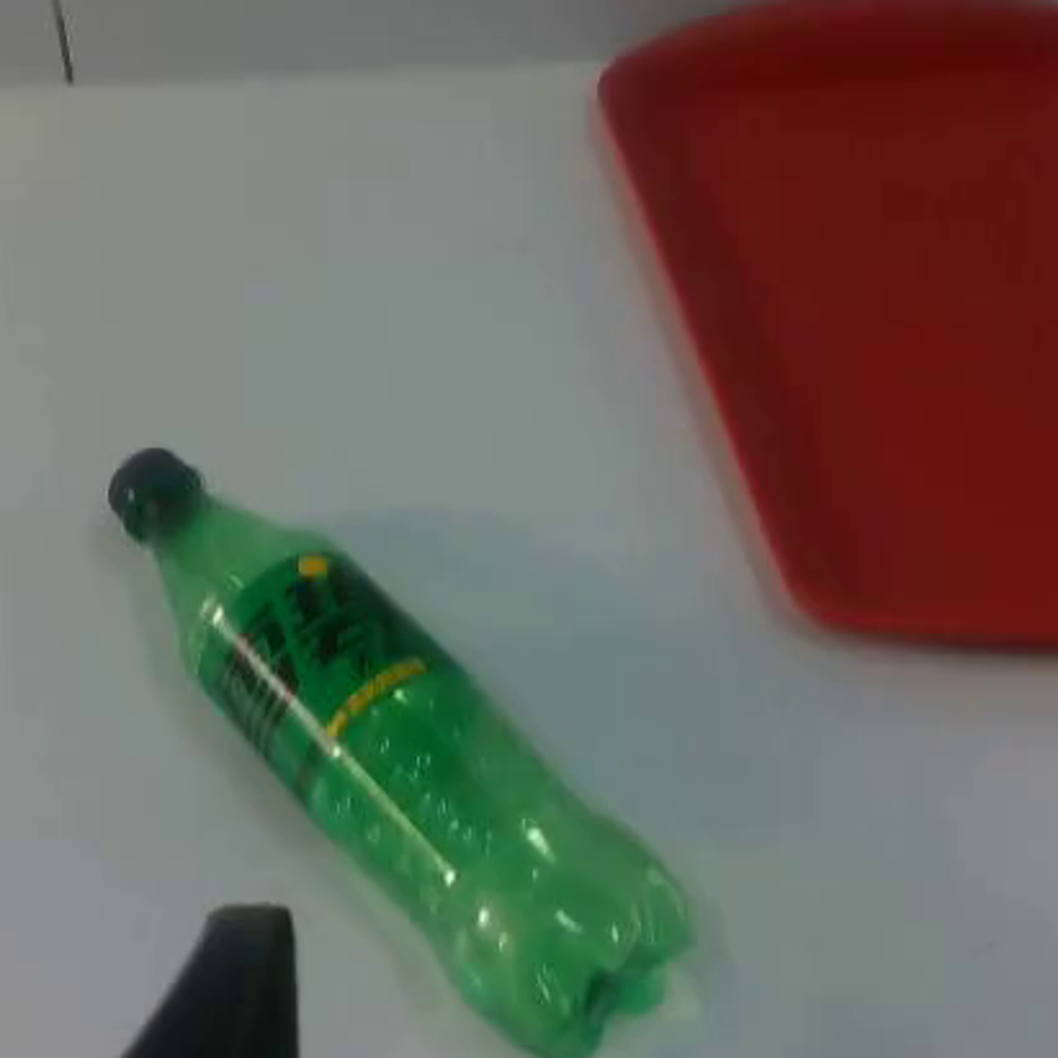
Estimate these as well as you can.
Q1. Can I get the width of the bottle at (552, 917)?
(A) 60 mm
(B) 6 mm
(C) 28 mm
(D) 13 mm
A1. A

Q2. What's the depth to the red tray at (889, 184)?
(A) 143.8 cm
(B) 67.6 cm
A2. B

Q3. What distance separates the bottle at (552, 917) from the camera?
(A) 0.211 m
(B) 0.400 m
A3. B

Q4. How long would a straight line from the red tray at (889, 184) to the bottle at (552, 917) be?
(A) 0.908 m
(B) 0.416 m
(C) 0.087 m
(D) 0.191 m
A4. B

